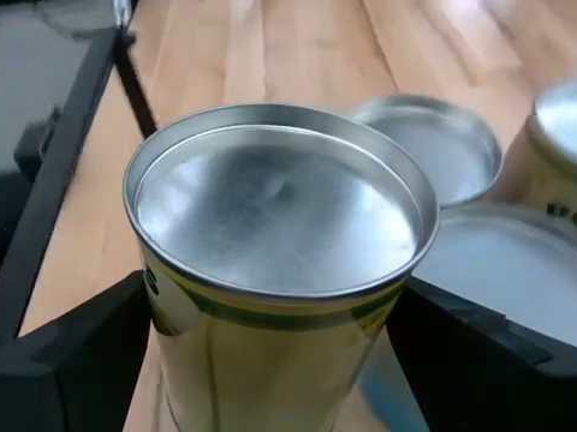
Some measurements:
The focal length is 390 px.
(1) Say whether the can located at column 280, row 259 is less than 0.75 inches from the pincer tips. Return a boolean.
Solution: false
